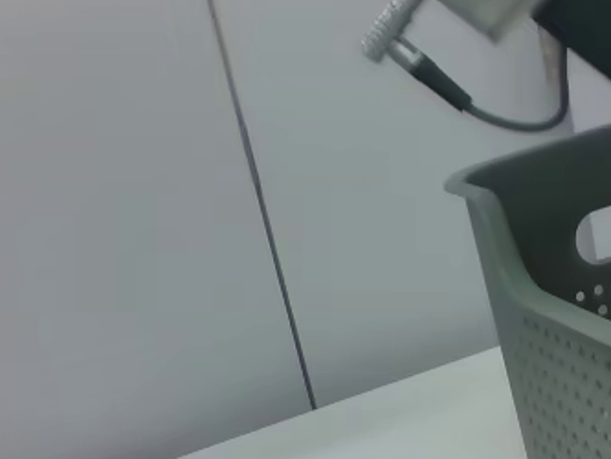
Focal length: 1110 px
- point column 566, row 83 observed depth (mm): 863
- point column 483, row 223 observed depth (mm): 453
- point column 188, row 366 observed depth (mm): 859
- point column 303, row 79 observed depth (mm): 847
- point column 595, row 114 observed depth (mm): 848
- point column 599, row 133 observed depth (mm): 539
